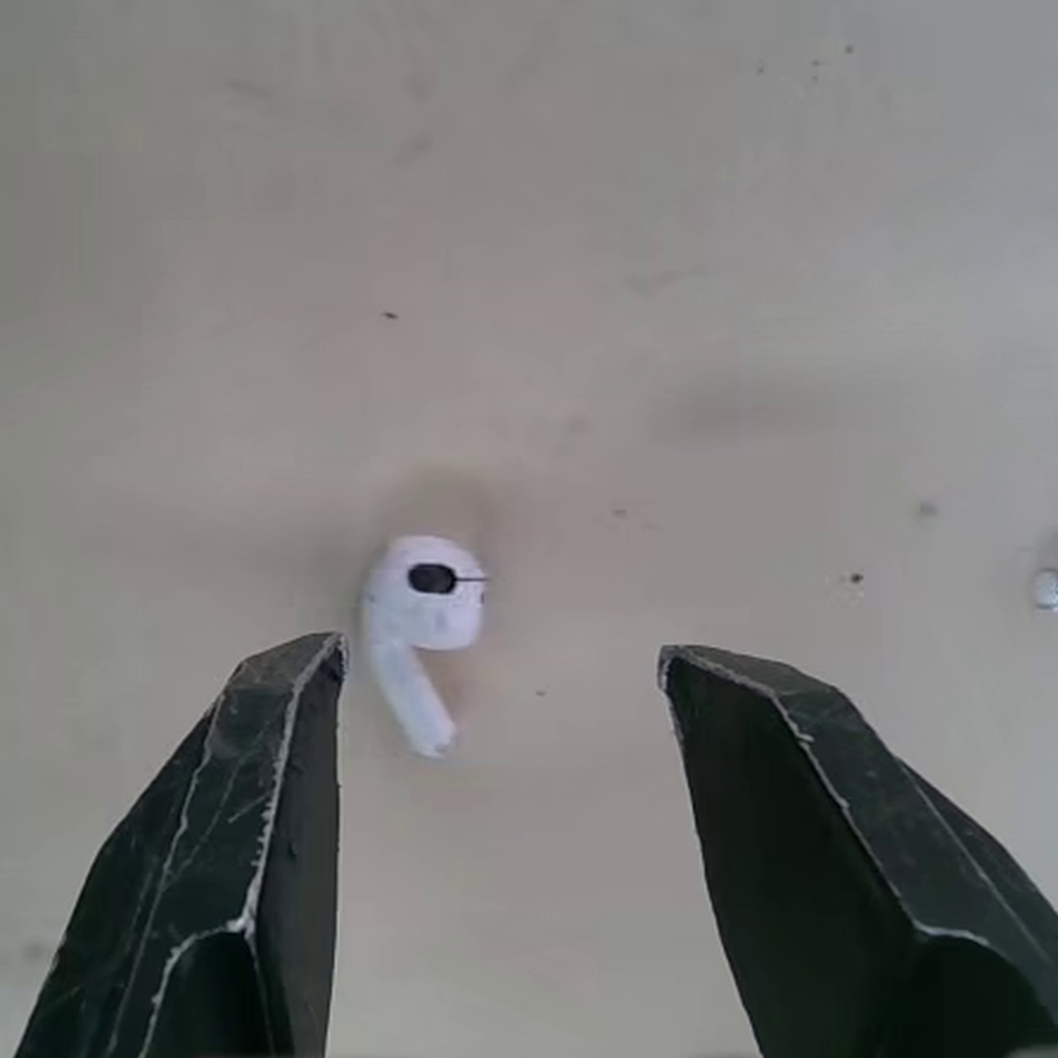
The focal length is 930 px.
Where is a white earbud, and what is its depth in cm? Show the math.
Position in the image: (423, 603)
Edges: (408, 739), (430, 536)
Size in the image = √((430 − 408)² + (739 − 536)²) = 204 px
True size ≈ 2.8 cm
Distance from the camera = focal length × true size / size in the image = 930 × 2.8 / 204 = 12.8 cm
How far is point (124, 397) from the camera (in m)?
0.11
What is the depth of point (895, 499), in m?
0.13
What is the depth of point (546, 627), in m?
0.12
